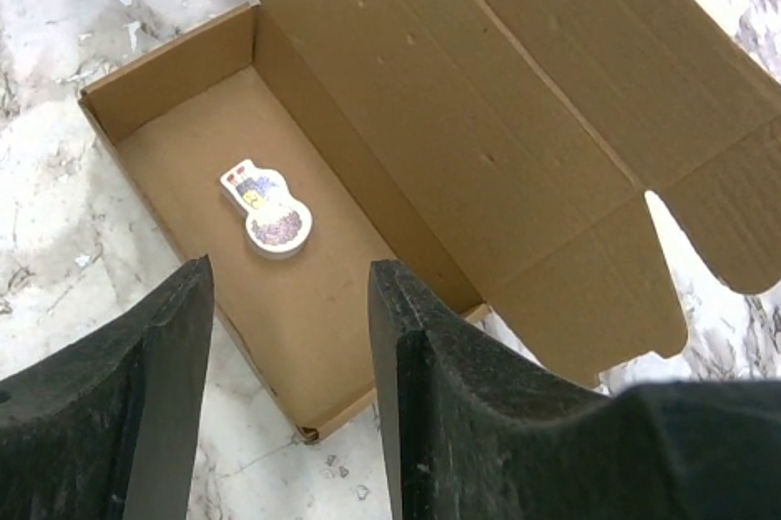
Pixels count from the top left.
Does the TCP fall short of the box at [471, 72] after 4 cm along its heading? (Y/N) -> Y
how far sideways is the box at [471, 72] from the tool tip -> right by 6.3 cm
